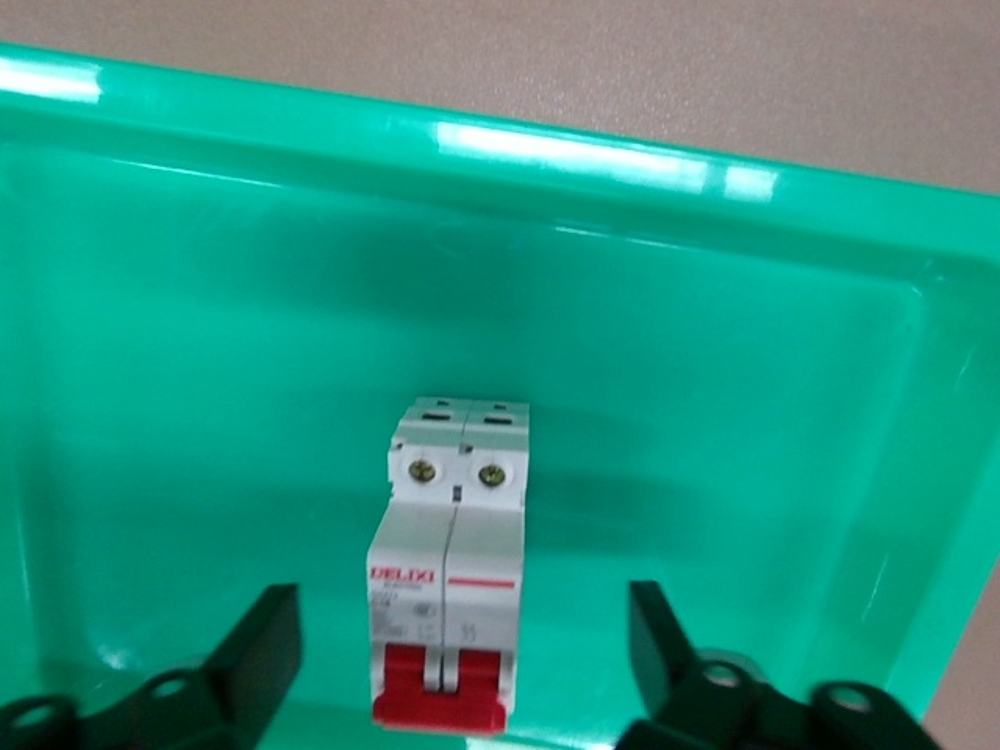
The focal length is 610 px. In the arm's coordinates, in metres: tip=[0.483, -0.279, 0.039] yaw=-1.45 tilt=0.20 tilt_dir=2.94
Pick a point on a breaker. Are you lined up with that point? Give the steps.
Breaker: at (450, 563)
Spot straight below the gripper: (463, 597)
Gap right in the picture ~ 0.000 m
Gap up in the picture ~ 0.024 m
Picture right, in the arm's axes = (cos(yaw), sin(yaw)) = (cos(-1.45), sin(-1.45)) = (0.121, -0.993)
Picture up, in the arm's axes = (-sin(yaw), cos(yaw)) = (0.993, 0.121)
Move = gap right * picture right + gap up * picture up = 0.000 * (0.121, -0.993) + 0.024 * (0.993, 0.121) = (0.024, 0.003) m
Target = tip + move = (0.483, -0.279) + (0.024, 0.003) = (0.507, -0.276) m
Length of the move = sqrt(0.024**2 + 0.003**2) = 0.024 m
Lined up (within 0.02 m)? 0.024 >= 0.02, so no
